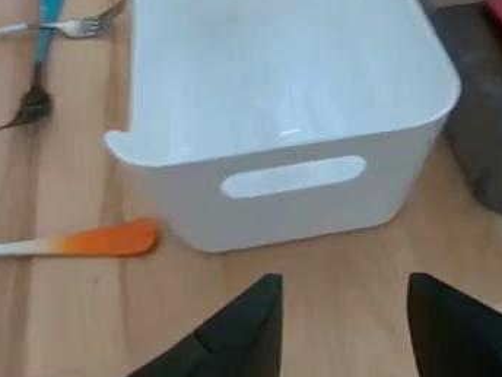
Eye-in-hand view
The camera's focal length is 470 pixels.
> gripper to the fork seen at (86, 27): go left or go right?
Looks like left.
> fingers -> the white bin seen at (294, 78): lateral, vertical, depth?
1.4 centimetres to the left, 2.8 centimetres up and 21.4 centimetres forward to get there.
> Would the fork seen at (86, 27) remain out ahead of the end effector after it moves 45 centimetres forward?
no
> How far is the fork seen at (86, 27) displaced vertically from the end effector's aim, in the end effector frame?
Estimate: 5.9 centimetres up.
